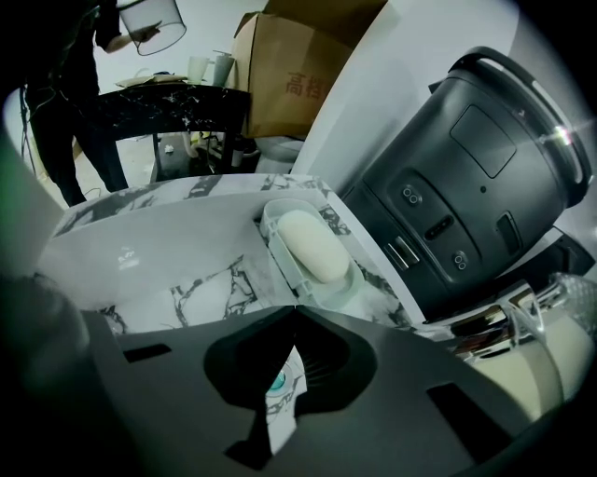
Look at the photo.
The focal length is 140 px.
Give an estimate of the distance between the soap dish @ x=347, y=285 and the surface at x=241, y=216. (Unit: m) Tell me briefly.
Best guess: 0.137 metres.
What's the distance to the soap dish @ x=347, y=285 from the camera position (m)? Answer in a sentence.
The soap dish @ x=347, y=285 sits about 0.149 metres away.
Estimate the true distance between the surface at x=197, y=197 and the surface at x=213, y=260. (Unit: m) Answer in a sentence.
I get 0.118 metres.
The surface at x=322, y=172 or the surface at x=197, y=197: which one is farther away from the camera? Answer in a sentence.
That would be the surface at x=322, y=172.
Identify the one closer to the camera: the surface at x=306, y=224 or the surface at x=213, y=260. Answer in a sentence.
It looks like the surface at x=306, y=224 is nearer.
From this vantage point, how far off is the surface at x=241, y=216 (m)? Tell me briefly.
Maybe 0.139 metres.
